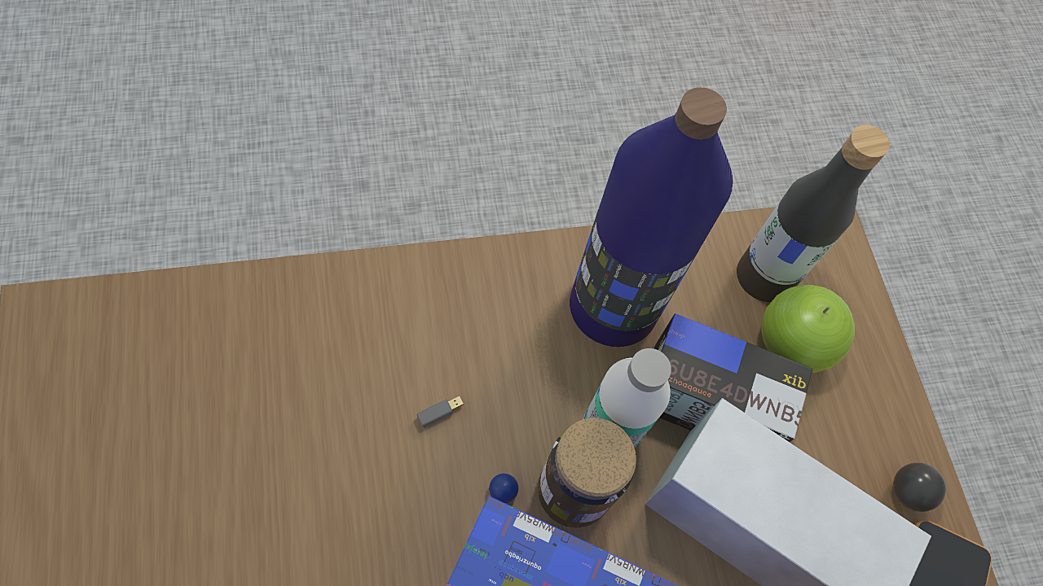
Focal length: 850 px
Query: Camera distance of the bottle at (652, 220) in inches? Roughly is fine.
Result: 24
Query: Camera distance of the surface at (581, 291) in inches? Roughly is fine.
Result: 30
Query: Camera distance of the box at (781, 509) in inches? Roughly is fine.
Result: 26
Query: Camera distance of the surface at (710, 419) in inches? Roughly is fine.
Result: 27
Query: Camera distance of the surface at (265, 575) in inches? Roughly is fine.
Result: 27
